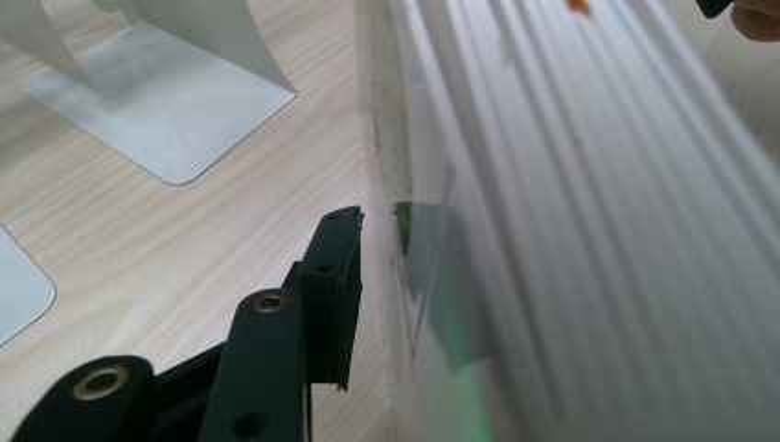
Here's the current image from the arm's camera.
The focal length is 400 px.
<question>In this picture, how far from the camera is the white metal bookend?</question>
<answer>The distance between the lens and the white metal bookend is 23.0 centimeters.</answer>
